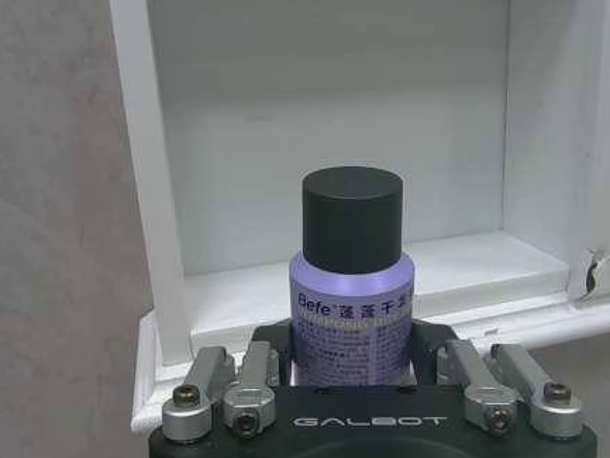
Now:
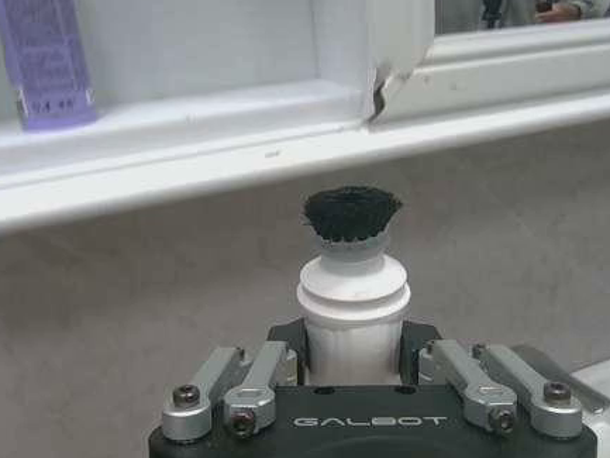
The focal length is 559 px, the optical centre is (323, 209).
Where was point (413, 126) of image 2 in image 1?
out of view
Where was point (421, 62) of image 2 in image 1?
out of view
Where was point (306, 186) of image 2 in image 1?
hidden
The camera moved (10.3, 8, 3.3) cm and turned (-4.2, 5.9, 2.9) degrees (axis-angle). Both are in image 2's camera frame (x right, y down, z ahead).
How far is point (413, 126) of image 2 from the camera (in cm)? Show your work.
Same point in image 1: out of view, so can't triangulate
Depth ≈ 36.6 cm
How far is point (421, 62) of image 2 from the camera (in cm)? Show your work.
Same point in image 1: out of view, so can't triangulate
Depth ≈ 35.4 cm
